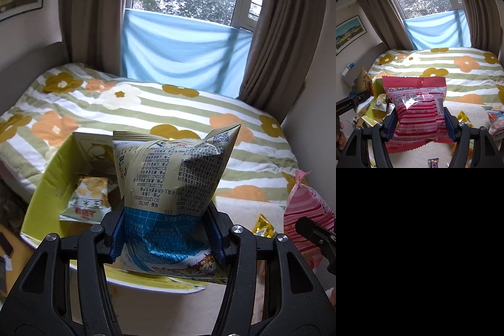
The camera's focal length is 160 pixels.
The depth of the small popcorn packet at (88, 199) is 11.3 in.
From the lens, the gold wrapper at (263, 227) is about 13.0 in away.
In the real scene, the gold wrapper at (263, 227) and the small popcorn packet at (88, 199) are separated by 16.1 in, point to point.
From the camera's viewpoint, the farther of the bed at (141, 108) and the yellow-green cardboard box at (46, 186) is the bed.
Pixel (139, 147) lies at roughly 4.0 in from the camera.
